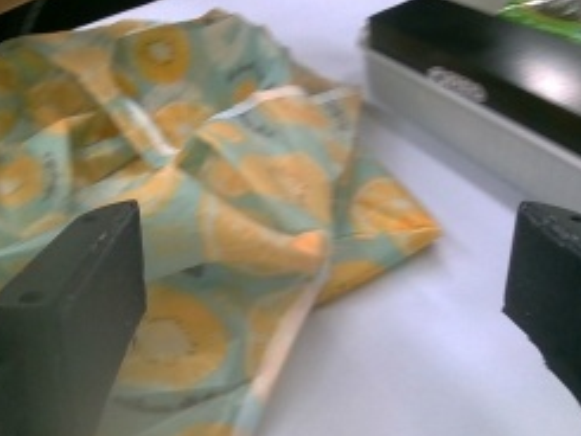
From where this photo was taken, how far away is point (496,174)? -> 10.6 inches
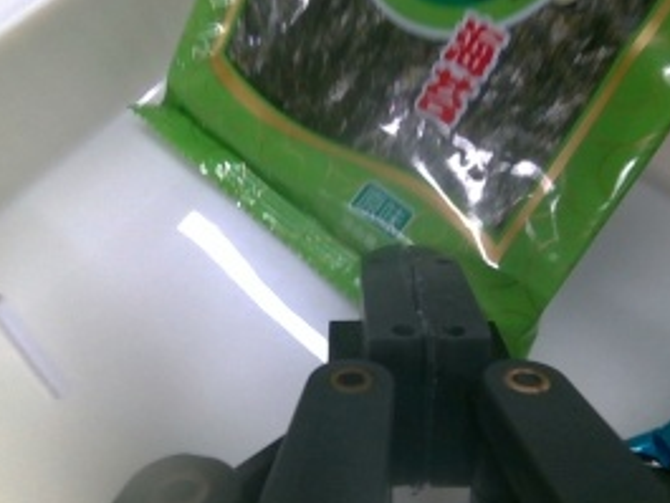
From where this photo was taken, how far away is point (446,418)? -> 3.1 inches
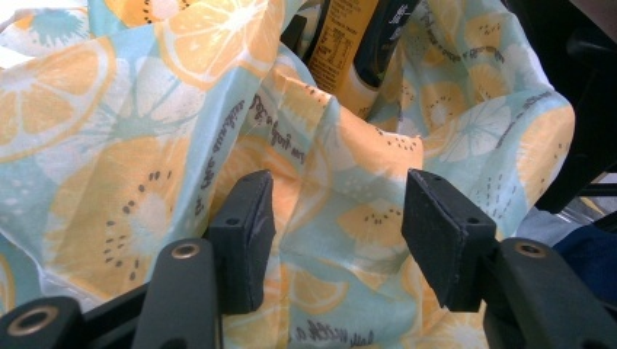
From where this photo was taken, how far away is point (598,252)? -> 11.8 inches
